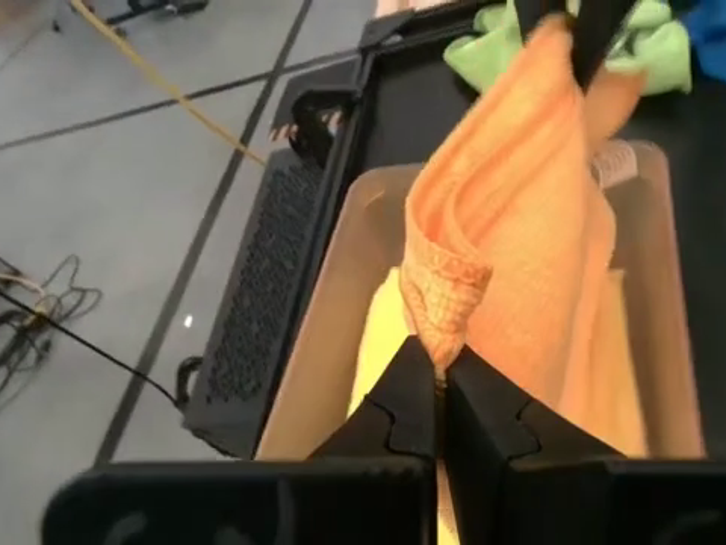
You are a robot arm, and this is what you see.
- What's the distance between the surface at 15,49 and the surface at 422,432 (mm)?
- About 5982 millimeters, straight-line.
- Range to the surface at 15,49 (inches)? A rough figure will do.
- Close to 184 inches.
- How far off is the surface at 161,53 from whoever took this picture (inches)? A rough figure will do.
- I'd estimate 133 inches.
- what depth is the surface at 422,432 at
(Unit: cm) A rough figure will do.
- I'd estimate 6 centimeters.
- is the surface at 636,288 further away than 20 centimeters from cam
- yes
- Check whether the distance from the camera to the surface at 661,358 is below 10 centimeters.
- no
